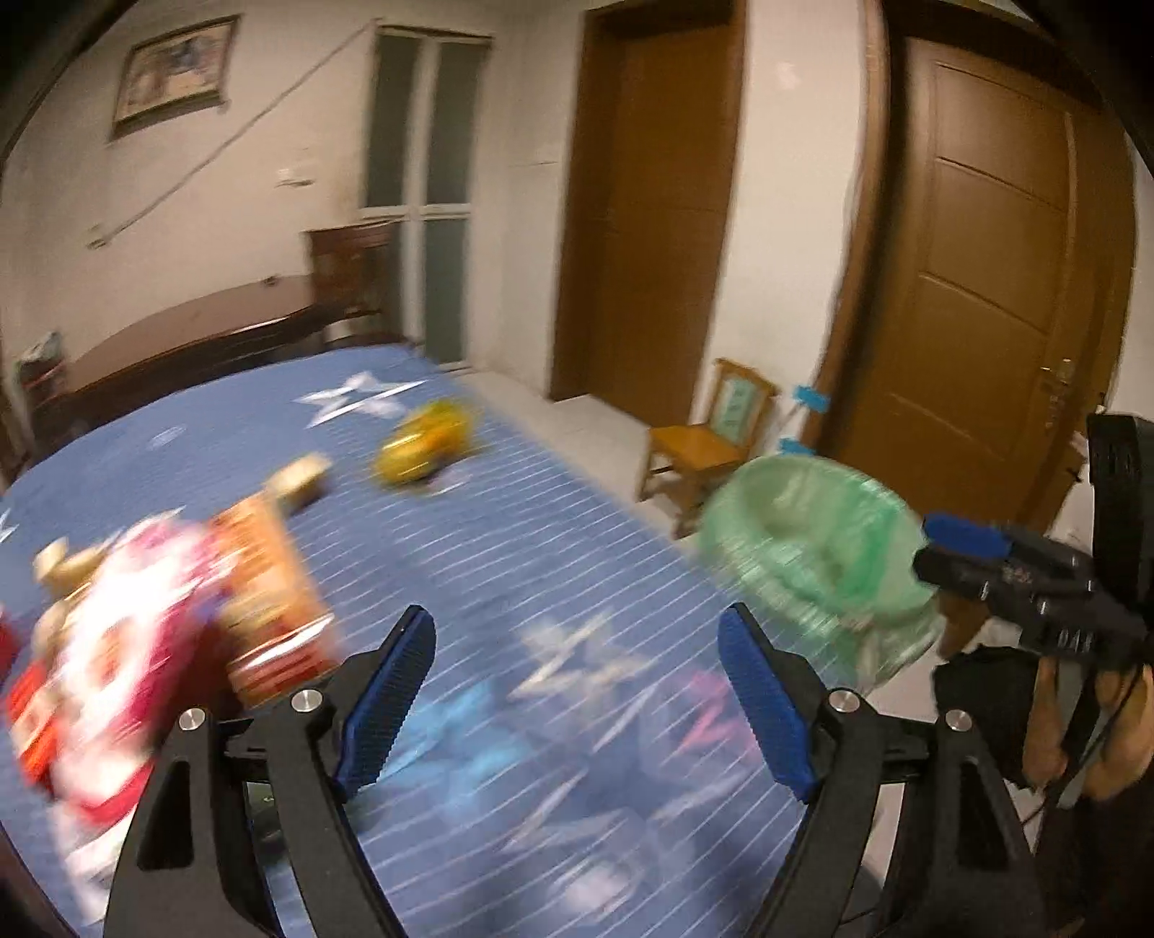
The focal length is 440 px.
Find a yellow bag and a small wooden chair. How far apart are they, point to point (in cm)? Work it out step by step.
Yellow bag: at (426, 443), depth ≈ 35.4 cm
Small wooden chair: at (707, 439), depth ≈ 146.3 cm
Difference in the image plane ≈ 58.6 cm
Depth difference = 146.3 − 35.4 = 110.9 cm
Total distance = √(difference in the image plane² + depth difference²) = √(58.6² + 110.9²) = 125.4 cm
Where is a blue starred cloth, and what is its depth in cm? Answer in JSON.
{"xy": [520, 533], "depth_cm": 31.3}
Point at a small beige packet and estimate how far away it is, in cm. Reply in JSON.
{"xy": [300, 479], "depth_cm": 30.0}
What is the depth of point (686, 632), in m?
0.255
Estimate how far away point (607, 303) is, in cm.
203.4
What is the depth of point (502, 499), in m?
0.343
